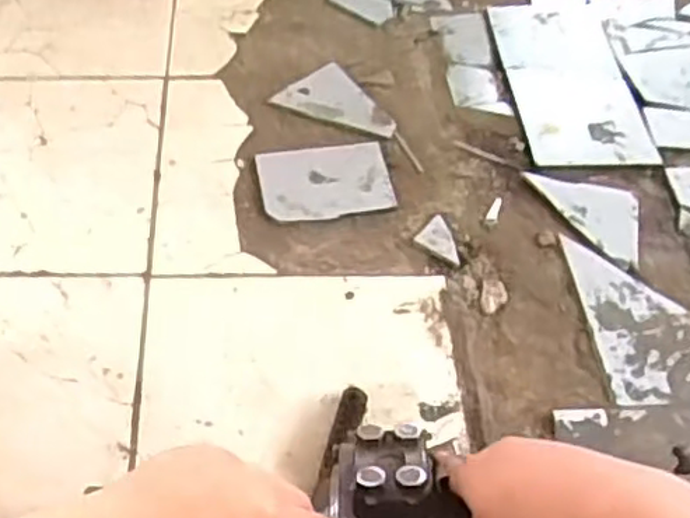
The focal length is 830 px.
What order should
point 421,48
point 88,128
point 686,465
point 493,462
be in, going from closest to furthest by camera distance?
point 493,462
point 686,465
point 88,128
point 421,48

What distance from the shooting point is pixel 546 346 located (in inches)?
41.75

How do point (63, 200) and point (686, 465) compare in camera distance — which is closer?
point (686, 465)

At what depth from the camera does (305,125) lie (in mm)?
1240

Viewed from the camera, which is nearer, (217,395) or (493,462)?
(493,462)

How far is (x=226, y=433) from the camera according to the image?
0.970 metres

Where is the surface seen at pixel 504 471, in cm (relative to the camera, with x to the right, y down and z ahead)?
(8.8, 11.8, 46.9)

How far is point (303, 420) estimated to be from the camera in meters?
0.978

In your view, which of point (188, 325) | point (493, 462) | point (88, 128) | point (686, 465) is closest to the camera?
point (493, 462)

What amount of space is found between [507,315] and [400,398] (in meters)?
0.187

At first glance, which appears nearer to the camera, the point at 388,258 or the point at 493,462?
the point at 493,462

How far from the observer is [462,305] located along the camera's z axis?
42.64 inches

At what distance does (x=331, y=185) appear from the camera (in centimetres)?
117.4

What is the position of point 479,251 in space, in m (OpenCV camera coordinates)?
(0.178, -0.010, 1.142)

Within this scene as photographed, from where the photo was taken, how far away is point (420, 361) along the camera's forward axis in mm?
1035

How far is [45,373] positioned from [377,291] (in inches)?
16.97

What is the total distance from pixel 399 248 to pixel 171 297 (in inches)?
12.36

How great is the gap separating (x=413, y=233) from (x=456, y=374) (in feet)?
0.706

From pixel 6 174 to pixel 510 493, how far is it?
922 mm

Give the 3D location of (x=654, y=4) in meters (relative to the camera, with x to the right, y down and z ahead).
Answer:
(0.495, -0.409, 1.418)

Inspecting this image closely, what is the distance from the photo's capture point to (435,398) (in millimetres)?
1011

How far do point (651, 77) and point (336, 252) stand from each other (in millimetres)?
588

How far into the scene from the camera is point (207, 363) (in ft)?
3.326
